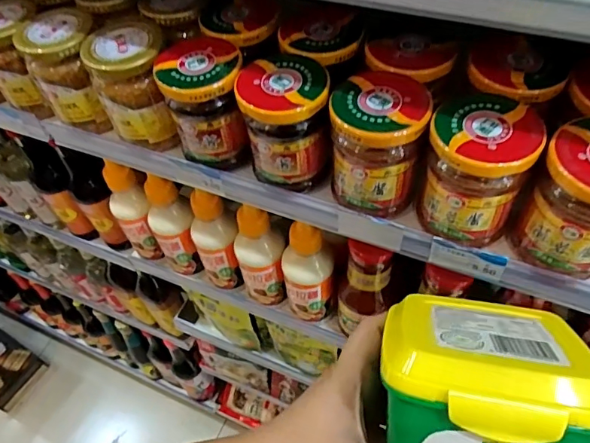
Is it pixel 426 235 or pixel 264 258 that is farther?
pixel 264 258

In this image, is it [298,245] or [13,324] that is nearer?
[298,245]

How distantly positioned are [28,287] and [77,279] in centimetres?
33.0

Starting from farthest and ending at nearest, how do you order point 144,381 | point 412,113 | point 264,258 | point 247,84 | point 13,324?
point 13,324, point 144,381, point 264,258, point 247,84, point 412,113

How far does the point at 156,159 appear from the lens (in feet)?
1.371

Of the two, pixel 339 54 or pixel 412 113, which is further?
pixel 339 54

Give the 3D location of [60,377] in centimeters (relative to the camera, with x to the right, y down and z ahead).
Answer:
(-66.8, 44.3, 136.8)

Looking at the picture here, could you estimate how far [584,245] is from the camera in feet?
0.943

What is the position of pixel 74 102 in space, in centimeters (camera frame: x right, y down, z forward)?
(-19.0, -10.3, 41.3)

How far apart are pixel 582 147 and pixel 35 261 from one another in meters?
0.973

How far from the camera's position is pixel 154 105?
39.0cm

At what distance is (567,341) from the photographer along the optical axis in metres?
0.219

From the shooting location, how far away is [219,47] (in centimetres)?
36.0

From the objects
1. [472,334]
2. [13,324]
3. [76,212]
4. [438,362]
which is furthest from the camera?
[13,324]

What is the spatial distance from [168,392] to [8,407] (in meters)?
0.499

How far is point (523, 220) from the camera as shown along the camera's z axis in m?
0.320

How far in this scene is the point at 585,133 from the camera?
27.9 centimetres

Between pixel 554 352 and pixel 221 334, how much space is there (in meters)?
0.607

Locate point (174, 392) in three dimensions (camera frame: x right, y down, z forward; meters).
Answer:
(-0.297, 0.419, 1.180)

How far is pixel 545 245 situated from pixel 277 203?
19.6cm

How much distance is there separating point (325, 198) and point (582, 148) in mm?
177

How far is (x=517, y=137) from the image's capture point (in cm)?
28.1

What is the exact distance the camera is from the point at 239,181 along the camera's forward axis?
395 mm
